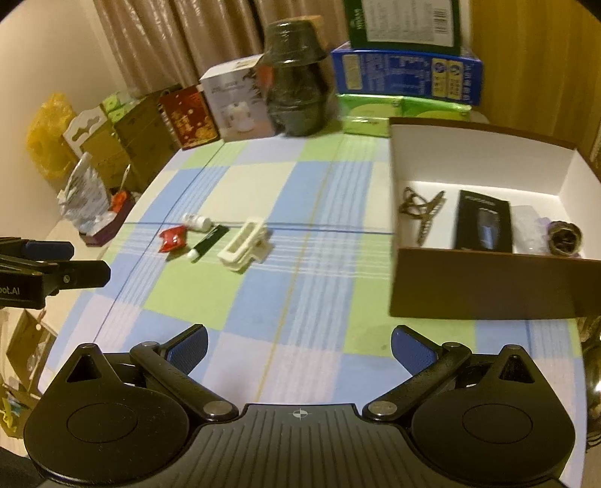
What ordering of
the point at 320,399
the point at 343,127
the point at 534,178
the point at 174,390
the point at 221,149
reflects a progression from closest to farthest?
the point at 174,390, the point at 320,399, the point at 534,178, the point at 343,127, the point at 221,149

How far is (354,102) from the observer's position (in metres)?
0.476

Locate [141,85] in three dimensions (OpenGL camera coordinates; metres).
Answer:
(-1.104, 1.224, -1.461)

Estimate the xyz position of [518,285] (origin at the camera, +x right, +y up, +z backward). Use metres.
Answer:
(0.205, -0.024, -0.203)

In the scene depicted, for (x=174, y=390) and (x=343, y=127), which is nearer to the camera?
(x=174, y=390)

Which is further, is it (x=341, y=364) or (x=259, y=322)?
(x=259, y=322)

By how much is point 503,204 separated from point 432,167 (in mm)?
130

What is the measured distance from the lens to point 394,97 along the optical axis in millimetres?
436

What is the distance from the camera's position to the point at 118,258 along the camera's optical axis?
454 mm

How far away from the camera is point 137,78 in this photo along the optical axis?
140.5 centimetres

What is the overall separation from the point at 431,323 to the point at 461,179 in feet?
0.834

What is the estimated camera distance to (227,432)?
49 millimetres

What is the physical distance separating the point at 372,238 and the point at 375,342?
0.148 metres

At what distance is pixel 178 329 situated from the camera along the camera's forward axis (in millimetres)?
334

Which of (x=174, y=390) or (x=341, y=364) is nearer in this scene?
(x=174, y=390)

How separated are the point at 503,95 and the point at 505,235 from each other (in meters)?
0.522

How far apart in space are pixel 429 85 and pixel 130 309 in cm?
62.3

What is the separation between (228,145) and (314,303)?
18.73 inches

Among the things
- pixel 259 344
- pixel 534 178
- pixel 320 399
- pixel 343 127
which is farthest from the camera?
pixel 343 127

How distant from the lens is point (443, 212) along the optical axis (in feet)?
1.208

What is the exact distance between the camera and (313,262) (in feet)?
1.199

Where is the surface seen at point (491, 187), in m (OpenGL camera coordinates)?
(0.319, 0.121, -0.376)

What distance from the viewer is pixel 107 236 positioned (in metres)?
0.961
